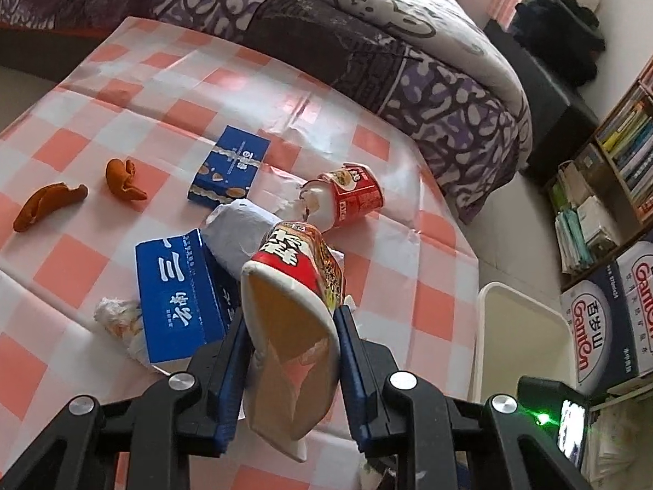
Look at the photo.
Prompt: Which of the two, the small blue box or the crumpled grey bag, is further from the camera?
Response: The small blue box.

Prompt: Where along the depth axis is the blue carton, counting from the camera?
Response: 23.4 cm.

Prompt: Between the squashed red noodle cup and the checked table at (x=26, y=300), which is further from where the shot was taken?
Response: The checked table.

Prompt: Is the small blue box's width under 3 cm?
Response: Nope.

